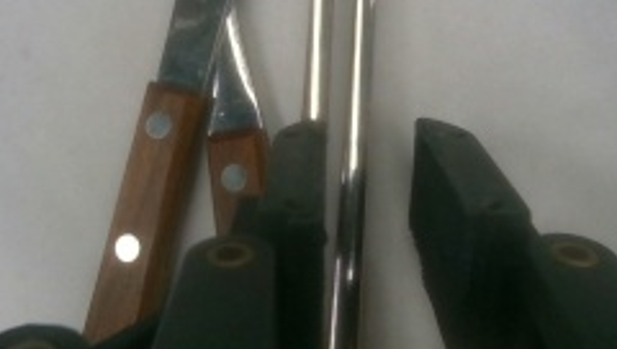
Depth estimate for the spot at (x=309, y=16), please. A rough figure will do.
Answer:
About 13 cm.
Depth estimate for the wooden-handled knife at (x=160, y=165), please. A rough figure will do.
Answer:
About 12 cm.
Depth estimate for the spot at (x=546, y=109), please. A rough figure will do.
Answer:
About 12 cm.
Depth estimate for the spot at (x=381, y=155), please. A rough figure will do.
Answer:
About 12 cm.
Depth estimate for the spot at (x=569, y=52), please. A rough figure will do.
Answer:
About 12 cm.
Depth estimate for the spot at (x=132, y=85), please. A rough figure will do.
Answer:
About 14 cm.
